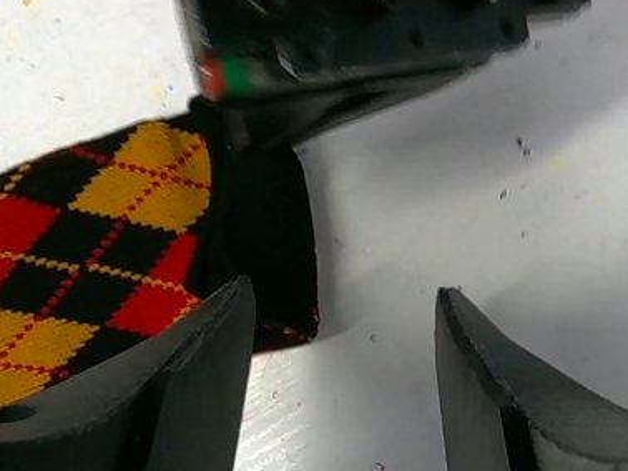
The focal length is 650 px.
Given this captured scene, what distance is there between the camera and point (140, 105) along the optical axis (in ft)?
0.70

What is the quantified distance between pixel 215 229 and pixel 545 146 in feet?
0.34

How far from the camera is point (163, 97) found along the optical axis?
0.700ft

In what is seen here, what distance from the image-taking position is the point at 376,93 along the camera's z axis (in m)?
0.14

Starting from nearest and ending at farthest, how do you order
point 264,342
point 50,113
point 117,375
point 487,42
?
point 117,375, point 487,42, point 264,342, point 50,113

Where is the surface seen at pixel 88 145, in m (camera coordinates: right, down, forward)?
(-0.068, -0.028, 0.203)

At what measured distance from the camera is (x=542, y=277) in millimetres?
188

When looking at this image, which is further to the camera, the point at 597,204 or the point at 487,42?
the point at 597,204

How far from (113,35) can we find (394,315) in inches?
5.12

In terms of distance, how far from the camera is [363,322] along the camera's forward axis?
0.635ft

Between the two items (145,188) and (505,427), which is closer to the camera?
(505,427)

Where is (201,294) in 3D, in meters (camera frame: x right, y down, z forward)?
(-0.032, 0.017, 0.193)

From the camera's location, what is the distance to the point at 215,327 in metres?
0.12

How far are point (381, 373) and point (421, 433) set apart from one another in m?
0.02

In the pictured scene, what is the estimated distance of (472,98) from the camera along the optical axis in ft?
0.65

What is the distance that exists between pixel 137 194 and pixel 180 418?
0.377ft

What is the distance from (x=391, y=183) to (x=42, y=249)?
4.19 inches

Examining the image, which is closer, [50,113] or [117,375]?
[117,375]

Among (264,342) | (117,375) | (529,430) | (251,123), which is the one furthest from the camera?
(264,342)

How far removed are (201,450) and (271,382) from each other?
0.290ft

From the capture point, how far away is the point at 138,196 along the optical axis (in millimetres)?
198

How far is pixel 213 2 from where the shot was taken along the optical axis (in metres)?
0.10

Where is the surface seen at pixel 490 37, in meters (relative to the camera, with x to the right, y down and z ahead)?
(0.033, -0.037, 0.117)
